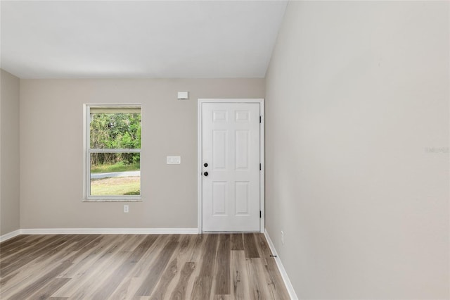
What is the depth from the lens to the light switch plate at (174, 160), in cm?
386.7
